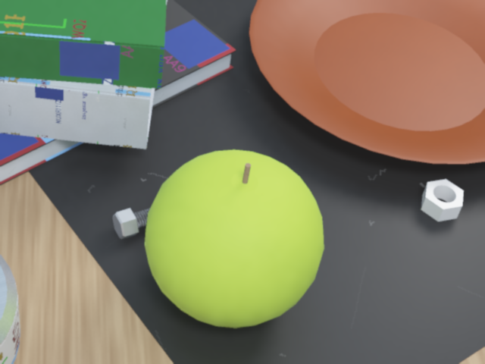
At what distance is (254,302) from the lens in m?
0.402

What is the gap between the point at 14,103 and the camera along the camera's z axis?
1.557ft

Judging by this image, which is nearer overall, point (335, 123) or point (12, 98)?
point (12, 98)

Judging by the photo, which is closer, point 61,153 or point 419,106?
point 61,153

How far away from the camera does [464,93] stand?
22.59 inches

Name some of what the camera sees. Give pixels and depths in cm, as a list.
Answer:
- nut (439, 206): 49.9 cm

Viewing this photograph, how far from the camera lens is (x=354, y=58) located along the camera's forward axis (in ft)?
1.914

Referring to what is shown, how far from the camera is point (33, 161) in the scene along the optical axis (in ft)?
1.619

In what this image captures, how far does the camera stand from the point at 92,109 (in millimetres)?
476

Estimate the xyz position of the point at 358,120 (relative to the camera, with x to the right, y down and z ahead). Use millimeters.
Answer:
(65, -34, 539)

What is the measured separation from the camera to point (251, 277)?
1.297ft

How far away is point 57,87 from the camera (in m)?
0.467

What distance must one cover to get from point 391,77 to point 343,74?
0.096ft

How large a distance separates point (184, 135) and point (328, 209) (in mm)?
90

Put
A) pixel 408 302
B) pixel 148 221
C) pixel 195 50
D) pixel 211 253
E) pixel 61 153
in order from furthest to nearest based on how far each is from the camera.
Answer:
pixel 195 50
pixel 61 153
pixel 408 302
pixel 148 221
pixel 211 253

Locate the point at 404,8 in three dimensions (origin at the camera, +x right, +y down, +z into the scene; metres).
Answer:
(0.105, -0.112, 0.622)

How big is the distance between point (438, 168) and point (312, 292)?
11.9 cm

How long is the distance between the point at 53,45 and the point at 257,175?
4.79 inches
